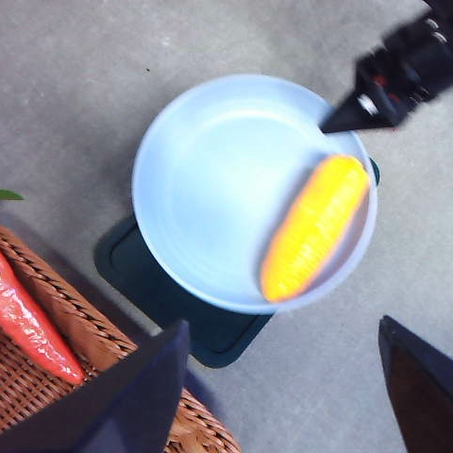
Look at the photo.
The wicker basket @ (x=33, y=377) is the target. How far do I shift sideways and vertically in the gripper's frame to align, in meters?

left by 0.210 m, down by 0.171 m

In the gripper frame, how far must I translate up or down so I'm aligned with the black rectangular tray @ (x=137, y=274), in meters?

down by 0.109 m

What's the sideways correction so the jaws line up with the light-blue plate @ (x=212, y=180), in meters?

left by 0.069 m

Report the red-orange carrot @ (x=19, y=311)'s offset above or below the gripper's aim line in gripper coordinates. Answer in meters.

down by 0.105 m

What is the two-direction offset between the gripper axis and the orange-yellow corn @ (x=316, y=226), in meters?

right by 0.026 m, down by 0.059 m

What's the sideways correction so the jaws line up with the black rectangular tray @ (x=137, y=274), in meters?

left by 0.138 m

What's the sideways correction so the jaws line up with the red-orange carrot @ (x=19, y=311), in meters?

left by 0.204 m

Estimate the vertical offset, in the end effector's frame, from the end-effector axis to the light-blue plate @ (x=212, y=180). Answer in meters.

down by 0.029 m

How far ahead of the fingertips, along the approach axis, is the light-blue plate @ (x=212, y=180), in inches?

11.2 in

